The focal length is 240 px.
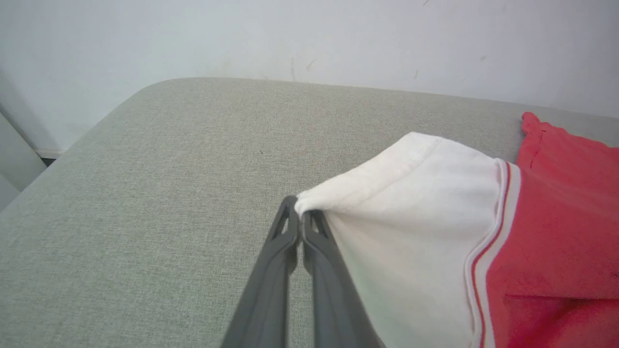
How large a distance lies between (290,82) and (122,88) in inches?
16.84

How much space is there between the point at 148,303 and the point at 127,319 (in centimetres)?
1.3

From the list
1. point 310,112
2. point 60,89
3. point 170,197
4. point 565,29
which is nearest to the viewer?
point 170,197

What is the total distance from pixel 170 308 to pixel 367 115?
0.279 meters

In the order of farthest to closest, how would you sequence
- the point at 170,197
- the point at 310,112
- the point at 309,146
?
the point at 310,112 → the point at 309,146 → the point at 170,197

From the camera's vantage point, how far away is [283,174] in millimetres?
219

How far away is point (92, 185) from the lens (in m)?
0.210

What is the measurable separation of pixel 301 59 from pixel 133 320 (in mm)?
478

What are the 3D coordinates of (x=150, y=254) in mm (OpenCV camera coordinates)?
(-111, 62, 165)

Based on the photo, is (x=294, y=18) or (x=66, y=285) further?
(x=294, y=18)

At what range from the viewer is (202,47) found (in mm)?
473

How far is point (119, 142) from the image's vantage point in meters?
0.259

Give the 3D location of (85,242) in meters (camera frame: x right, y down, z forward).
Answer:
(-0.166, 0.056, 0.170)

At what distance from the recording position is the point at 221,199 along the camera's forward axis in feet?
0.653

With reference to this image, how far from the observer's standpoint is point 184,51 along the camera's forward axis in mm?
480

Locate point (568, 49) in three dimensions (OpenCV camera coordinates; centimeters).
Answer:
(52.8, -24.0, 44.6)

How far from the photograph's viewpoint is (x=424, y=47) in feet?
1.510

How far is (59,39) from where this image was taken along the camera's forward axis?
1.504 feet

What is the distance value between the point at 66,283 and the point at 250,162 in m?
0.156

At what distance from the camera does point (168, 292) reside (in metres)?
0.150

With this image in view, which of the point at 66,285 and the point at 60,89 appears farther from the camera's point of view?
the point at 60,89

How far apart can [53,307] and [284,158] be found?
19.5 cm

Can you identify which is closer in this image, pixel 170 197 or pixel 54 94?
pixel 170 197
